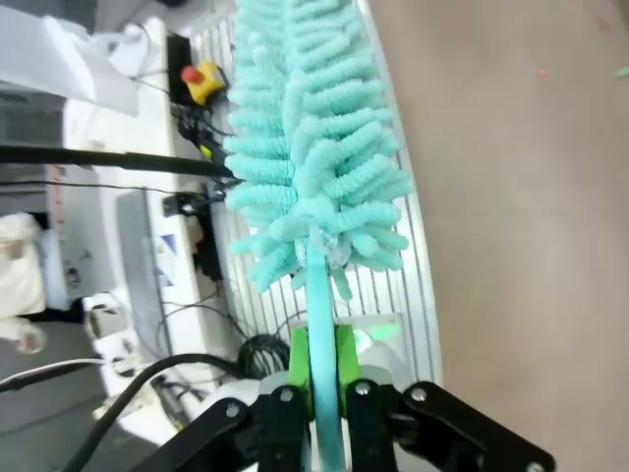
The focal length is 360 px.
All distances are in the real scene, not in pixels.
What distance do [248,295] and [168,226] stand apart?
249 millimetres

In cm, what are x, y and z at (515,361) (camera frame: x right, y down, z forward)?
(29.2, 16.1, 43.0)

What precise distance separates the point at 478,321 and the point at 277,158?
42.8 cm

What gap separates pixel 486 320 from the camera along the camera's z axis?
1.497 ft

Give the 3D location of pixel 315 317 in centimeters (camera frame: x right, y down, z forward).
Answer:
(0.3, 2.6, 12.9)

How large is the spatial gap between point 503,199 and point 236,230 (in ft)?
1.697

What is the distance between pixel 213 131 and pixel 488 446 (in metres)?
0.750

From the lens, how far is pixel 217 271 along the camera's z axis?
78.7 cm

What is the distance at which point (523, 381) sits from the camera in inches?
16.61

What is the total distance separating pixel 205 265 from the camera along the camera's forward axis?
782 mm

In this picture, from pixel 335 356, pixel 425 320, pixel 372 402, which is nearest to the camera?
pixel 372 402

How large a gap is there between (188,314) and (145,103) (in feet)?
1.629

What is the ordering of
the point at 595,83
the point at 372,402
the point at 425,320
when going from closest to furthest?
the point at 372,402, the point at 595,83, the point at 425,320

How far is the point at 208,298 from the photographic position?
0.773 metres

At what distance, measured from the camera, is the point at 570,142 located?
36.0cm

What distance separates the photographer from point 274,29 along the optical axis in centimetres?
14.5

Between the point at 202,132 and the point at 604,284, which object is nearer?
the point at 604,284

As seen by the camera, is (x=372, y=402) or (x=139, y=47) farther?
(x=139, y=47)

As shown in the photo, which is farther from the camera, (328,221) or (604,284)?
(604,284)

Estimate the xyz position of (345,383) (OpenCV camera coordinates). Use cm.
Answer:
(1.2, 4.5, 11.1)

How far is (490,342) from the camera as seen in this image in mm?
453

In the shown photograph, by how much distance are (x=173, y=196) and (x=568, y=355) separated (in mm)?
797

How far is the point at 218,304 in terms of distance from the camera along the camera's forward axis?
778mm
